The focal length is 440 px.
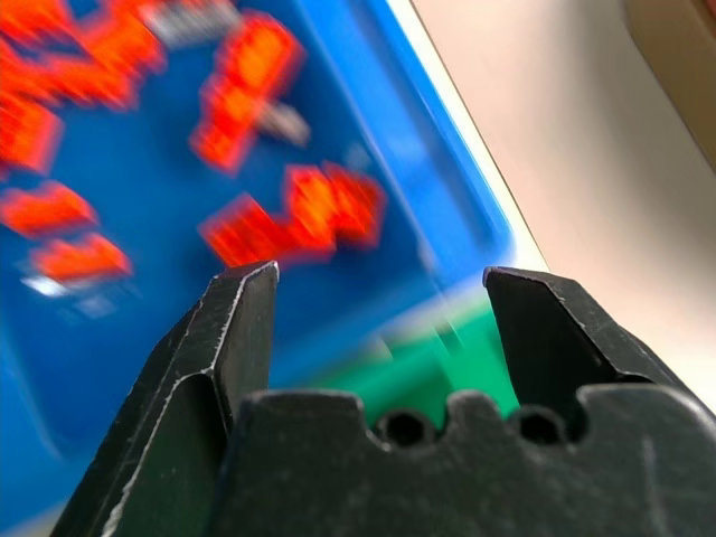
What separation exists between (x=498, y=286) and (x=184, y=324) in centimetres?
6.7

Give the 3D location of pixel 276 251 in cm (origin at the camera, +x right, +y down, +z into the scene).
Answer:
(-3.4, -0.7, 19.8)

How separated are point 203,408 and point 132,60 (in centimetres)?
22.0

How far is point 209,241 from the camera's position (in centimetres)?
20.4

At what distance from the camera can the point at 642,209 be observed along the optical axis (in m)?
0.264

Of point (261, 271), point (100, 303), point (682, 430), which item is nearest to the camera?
point (682, 430)

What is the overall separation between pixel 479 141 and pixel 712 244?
0.149m

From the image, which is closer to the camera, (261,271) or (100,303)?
(261,271)

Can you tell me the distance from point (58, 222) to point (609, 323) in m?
0.216

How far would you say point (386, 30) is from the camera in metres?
0.205

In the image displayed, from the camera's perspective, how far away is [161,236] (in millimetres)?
206

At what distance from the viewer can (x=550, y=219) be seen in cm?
25.9

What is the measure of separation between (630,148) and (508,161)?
8.6 cm

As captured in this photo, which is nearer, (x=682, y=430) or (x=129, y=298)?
(x=682, y=430)

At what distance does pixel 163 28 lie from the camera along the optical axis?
22.4 cm

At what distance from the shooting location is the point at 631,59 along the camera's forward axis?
0.305 meters

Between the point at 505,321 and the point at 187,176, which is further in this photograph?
the point at 187,176

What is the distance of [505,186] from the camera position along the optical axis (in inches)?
10.18

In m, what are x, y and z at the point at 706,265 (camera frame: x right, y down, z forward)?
(0.206, -0.001, 0.253)

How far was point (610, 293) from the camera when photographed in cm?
24.5

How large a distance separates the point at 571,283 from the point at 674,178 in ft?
0.837

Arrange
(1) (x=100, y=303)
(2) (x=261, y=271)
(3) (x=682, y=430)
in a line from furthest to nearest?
1. (1) (x=100, y=303)
2. (2) (x=261, y=271)
3. (3) (x=682, y=430)

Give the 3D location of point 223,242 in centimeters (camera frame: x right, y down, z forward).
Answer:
(-5.9, -1.1, 20.0)
